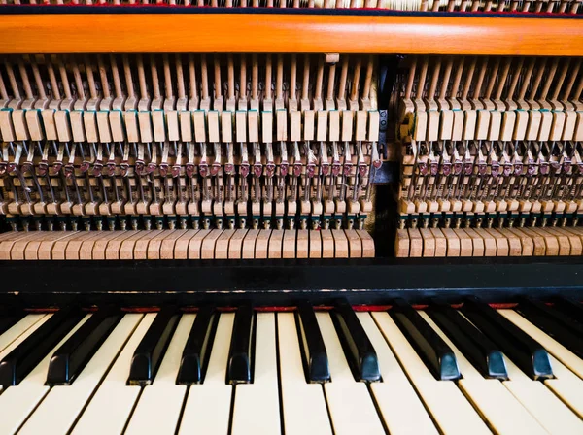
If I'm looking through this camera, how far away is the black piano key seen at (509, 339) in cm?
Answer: 32.7
